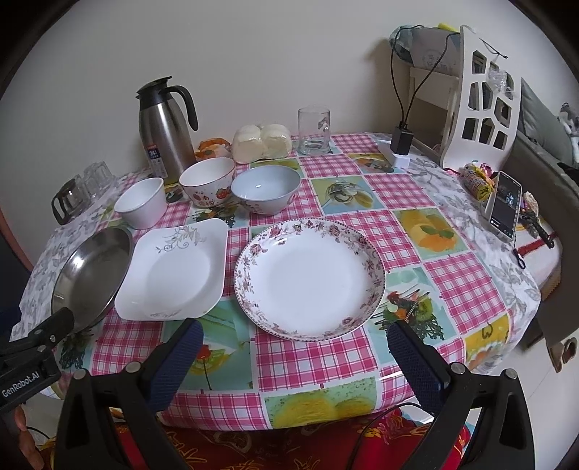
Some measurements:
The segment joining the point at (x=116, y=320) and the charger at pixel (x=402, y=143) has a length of 681 millimetres.
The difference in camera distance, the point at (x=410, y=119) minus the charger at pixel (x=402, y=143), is 184 millimetres.
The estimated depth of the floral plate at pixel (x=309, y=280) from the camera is 278 millimetres.
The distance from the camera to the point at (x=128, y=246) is 315 millimetres.
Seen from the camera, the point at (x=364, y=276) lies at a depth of 272 millimetres.
